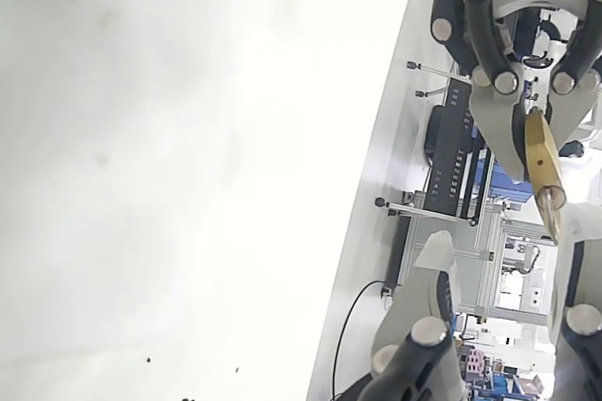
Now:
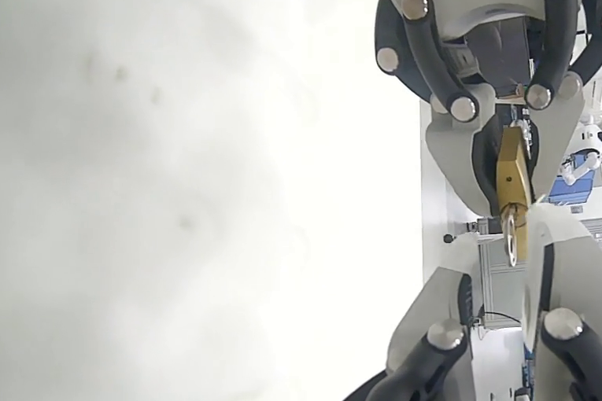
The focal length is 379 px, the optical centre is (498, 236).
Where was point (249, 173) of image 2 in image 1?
[183, 115]
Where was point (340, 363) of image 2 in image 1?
[235, 325]
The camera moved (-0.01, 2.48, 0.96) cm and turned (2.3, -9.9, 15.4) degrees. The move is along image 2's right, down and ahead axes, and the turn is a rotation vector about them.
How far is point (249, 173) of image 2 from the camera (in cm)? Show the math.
Match in image 1: (183, 115)
Lens distortion: too large to triangulate
Depth: about 23.3 cm
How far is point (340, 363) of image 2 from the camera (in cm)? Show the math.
Match in image 1: (235, 325)
Lens distortion: too large to triangulate
Depth: about 31.1 cm
